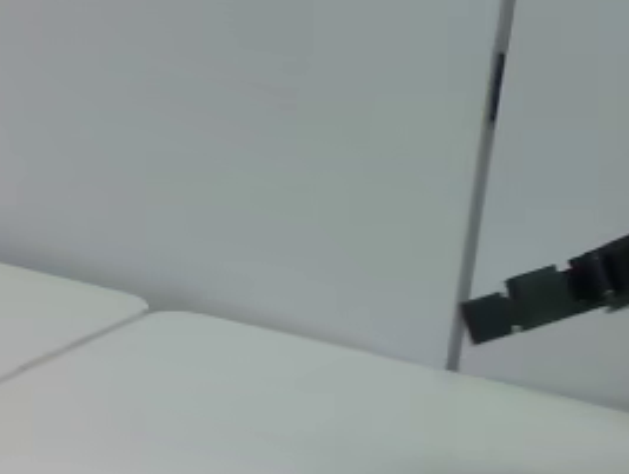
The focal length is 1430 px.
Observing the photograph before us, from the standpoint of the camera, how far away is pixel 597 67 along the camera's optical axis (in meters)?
0.793

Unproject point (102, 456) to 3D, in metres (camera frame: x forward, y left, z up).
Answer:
(0.658, 0.097, -0.100)

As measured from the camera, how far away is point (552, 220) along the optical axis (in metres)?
0.817

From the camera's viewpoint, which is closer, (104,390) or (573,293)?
(573,293)

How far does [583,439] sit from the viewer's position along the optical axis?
76.8cm

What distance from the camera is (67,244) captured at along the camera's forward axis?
0.932 meters

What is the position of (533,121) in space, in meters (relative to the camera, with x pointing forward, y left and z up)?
(0.811, -0.124, 0.065)

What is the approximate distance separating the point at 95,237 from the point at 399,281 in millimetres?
205

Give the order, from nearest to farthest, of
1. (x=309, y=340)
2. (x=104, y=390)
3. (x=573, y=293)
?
(x=573, y=293), (x=104, y=390), (x=309, y=340)

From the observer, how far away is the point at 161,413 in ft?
2.369

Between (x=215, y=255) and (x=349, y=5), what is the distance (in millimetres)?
179

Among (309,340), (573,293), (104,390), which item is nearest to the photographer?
(573,293)

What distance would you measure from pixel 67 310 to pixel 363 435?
22.6cm

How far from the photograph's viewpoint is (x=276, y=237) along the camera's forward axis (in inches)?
34.60

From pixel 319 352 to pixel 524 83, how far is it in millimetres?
198

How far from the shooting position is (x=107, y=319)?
2.803 feet

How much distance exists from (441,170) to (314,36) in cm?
11.0

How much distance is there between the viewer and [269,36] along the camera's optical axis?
856 mm

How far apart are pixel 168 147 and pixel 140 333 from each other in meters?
0.125

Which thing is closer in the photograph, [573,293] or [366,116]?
[573,293]

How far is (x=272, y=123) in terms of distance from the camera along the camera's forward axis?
867 mm

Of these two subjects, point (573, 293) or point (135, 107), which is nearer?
point (573, 293)

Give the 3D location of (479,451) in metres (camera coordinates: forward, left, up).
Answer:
(0.732, -0.083, -0.108)
